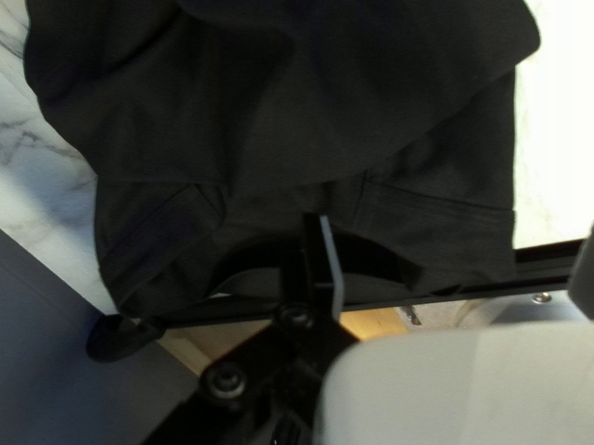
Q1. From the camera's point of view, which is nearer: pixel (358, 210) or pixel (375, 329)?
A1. pixel (358, 210)

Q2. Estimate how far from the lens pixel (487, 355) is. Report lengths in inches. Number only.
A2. 2.9

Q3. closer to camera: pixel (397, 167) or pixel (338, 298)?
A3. pixel (338, 298)

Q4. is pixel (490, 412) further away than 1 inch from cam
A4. Yes.

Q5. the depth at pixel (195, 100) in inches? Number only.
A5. 8.1

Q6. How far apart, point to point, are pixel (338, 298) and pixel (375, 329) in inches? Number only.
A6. 10.3

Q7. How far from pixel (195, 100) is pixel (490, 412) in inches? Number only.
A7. 7.1

